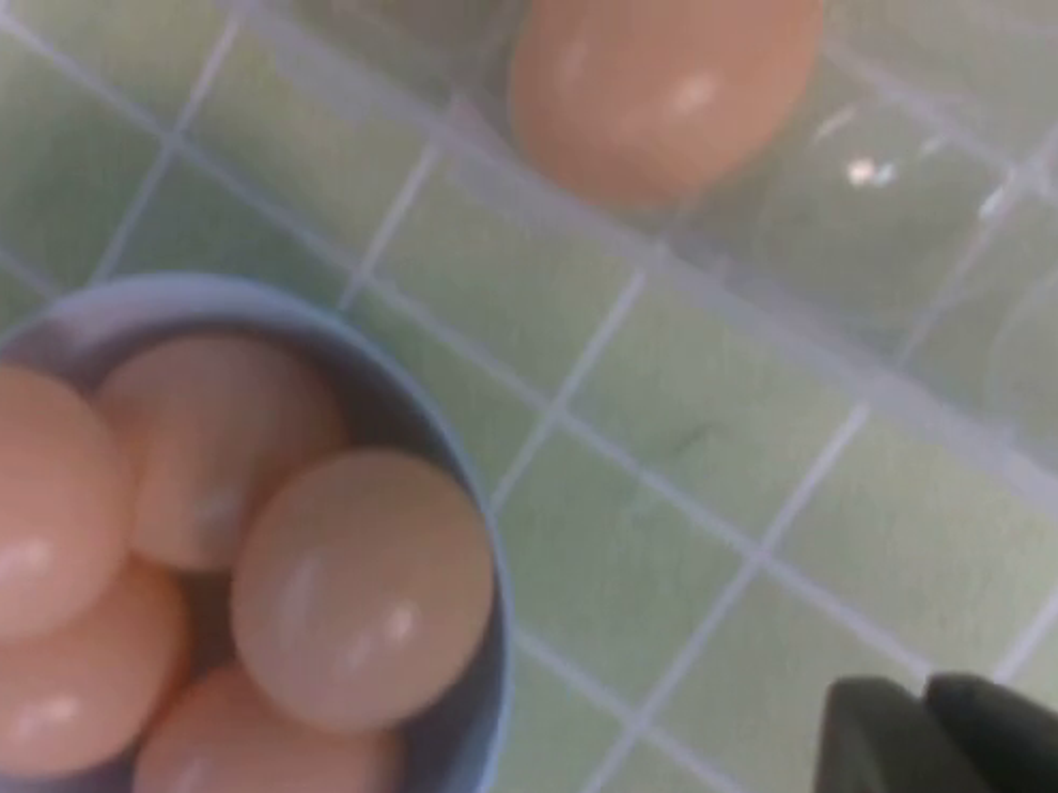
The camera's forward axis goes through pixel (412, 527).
Query: Hey, could you tell me where the egg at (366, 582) sits relative to the gripper camera? Give me x, y, z in cm, with the axes defined as x right, y down, z forward.
Result: [-0.7, 0.9, 20.5]
